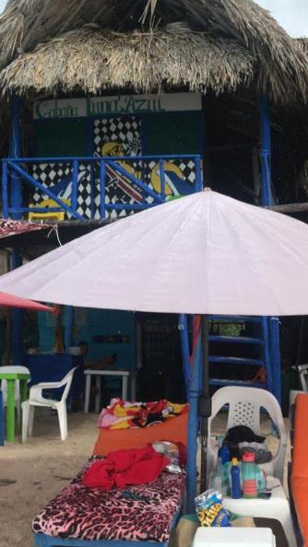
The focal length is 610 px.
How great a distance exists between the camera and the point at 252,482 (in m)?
3.25

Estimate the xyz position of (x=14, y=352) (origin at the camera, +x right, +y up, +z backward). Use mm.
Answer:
(-1714, -967, -7420)

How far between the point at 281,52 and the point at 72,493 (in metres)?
5.41

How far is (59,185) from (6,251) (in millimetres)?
1533

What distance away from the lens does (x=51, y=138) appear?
8.56 metres

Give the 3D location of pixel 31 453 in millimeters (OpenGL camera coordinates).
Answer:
(-1123, -1657, -5525)

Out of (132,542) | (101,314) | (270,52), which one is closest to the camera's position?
(132,542)

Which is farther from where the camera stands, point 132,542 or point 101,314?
point 101,314

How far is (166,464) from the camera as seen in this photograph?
3571mm

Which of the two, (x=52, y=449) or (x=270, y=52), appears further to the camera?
(x=270, y=52)

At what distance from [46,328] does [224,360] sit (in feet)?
10.3

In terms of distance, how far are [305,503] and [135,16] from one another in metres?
7.05

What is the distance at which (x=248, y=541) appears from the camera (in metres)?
2.63

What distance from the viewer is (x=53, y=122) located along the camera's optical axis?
8.57m

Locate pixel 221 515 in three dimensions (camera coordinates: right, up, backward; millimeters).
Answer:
(330, -1179, -2947)

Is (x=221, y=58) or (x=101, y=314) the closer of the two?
(x=221, y=58)

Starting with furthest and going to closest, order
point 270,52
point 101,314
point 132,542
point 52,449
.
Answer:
point 101,314 > point 270,52 > point 52,449 > point 132,542

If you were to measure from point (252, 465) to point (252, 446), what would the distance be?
18.4 inches

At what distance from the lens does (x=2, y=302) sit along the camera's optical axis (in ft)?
14.5

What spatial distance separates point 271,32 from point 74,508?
5.70 metres

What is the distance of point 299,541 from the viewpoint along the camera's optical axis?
304 cm

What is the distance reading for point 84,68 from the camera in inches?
274

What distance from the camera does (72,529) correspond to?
2.69 m
